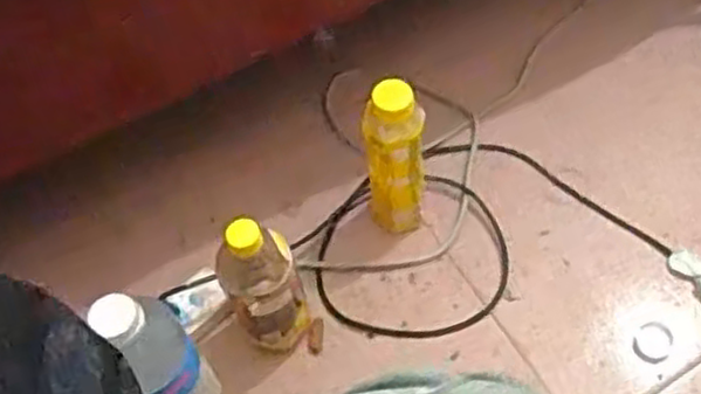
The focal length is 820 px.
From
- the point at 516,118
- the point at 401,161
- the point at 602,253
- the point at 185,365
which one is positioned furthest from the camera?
the point at 516,118

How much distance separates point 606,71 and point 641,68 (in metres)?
0.047

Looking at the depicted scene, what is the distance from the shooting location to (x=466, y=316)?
2.908 feet

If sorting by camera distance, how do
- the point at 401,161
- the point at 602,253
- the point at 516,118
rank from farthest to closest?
the point at 516,118
the point at 602,253
the point at 401,161

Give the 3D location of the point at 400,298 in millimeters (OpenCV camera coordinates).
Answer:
(56, 111, 905)

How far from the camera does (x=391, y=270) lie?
92.1cm

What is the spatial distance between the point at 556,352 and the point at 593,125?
11.72 inches

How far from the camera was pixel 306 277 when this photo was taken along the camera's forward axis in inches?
35.79

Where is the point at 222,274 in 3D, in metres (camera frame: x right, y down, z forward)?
(-0.113, 0.069, 0.763)

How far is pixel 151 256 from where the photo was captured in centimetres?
96.3

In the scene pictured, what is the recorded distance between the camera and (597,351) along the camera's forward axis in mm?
846

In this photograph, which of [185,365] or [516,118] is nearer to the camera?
[185,365]

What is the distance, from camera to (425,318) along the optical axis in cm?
89.2

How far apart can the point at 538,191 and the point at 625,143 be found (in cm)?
12.9

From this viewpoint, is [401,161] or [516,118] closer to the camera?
[401,161]

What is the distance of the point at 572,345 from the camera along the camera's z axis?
85.2 centimetres

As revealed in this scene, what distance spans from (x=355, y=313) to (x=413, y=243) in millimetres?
104

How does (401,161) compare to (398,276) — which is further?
(398,276)

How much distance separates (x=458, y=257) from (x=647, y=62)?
1.231 feet

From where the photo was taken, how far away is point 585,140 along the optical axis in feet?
3.203

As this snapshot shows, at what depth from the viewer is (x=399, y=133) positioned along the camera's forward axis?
795mm

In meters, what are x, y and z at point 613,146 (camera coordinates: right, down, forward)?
(0.320, -0.061, 0.969)

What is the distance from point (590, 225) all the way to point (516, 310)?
13.9 cm
